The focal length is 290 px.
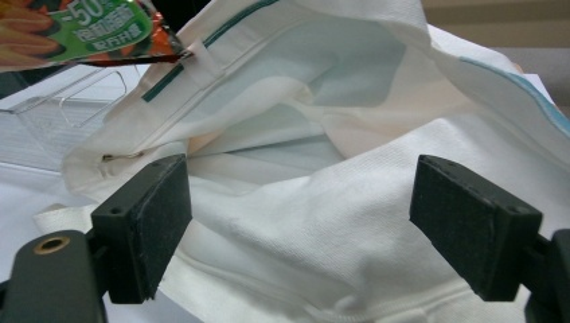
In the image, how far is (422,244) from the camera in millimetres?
133

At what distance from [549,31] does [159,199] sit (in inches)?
66.56

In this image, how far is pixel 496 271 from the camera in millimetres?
72

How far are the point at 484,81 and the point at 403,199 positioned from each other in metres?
0.07

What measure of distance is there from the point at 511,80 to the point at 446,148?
1.61 inches

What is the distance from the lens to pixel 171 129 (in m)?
0.24

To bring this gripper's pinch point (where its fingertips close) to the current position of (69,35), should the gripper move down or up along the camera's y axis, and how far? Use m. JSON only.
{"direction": "up", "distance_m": 0.074}

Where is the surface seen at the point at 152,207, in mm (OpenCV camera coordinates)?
(-34, 12, 75)

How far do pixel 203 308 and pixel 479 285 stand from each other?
13.2 centimetres

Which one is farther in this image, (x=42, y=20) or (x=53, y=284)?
(x=42, y=20)

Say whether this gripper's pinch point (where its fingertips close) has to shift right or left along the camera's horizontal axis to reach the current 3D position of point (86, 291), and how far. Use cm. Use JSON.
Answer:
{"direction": "left", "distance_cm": 4.4}

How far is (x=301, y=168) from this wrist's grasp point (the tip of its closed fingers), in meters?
0.15

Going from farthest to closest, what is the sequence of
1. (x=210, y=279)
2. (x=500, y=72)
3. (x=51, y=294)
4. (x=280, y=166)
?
(x=280, y=166) → (x=210, y=279) → (x=500, y=72) → (x=51, y=294)

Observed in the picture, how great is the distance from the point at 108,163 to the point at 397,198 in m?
0.23

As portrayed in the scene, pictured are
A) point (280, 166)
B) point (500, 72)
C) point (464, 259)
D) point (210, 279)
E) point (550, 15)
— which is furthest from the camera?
point (550, 15)

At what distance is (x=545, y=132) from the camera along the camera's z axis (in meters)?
0.14

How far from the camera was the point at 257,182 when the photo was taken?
0.853 feet

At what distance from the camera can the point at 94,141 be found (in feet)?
0.79

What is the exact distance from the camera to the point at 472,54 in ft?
0.47

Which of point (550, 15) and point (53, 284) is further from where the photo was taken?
point (550, 15)

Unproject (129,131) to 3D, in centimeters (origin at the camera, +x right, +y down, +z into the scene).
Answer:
(-12.8, -2.5, 24.1)

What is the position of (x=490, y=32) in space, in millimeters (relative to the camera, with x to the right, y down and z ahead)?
(907, -565, 1279)

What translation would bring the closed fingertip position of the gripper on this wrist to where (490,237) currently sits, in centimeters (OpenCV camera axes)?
(4.2, 1.2, -4.0)

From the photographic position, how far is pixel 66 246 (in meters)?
0.06

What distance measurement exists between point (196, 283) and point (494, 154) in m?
0.18

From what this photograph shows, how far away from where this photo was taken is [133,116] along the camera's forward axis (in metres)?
0.24

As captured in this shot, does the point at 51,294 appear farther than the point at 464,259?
No
